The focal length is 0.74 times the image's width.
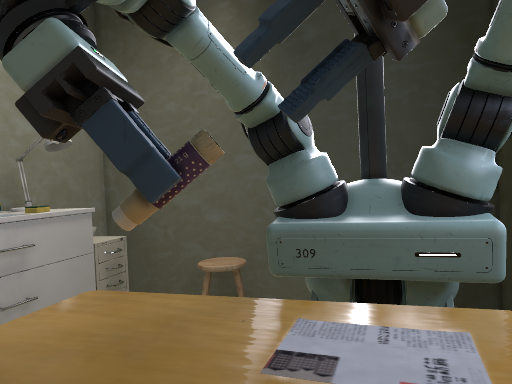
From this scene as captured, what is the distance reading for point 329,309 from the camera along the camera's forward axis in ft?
1.259

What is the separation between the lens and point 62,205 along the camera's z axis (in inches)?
95.35

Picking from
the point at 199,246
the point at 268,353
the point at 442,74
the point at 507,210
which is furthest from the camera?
the point at 199,246

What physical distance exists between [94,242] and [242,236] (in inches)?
35.06

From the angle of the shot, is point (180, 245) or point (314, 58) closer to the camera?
point (314, 58)

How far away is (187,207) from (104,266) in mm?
667

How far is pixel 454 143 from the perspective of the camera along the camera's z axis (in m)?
0.642

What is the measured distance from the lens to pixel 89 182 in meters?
2.657

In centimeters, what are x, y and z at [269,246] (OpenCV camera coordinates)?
(2.4, 9.8, 68.3)

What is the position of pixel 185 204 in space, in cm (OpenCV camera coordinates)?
(-48.2, 8.6, 260.8)

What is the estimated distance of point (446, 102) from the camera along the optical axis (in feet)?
2.118

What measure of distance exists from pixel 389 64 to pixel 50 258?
6.732 feet

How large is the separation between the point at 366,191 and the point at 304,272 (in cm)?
19.1

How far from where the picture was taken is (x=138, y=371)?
0.272m

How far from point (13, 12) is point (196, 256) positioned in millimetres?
2412

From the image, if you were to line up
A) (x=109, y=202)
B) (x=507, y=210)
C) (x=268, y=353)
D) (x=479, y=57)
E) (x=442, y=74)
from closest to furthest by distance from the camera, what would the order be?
1. (x=268, y=353)
2. (x=479, y=57)
3. (x=507, y=210)
4. (x=442, y=74)
5. (x=109, y=202)

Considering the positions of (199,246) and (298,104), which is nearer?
(298,104)

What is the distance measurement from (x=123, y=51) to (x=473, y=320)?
9.381 ft

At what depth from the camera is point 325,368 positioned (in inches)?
10.37

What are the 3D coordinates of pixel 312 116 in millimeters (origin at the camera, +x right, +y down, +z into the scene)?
(345, -461, 2328)

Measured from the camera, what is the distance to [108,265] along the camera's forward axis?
7.230 ft

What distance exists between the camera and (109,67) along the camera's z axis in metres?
0.300

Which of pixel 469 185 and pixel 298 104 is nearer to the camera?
pixel 298 104
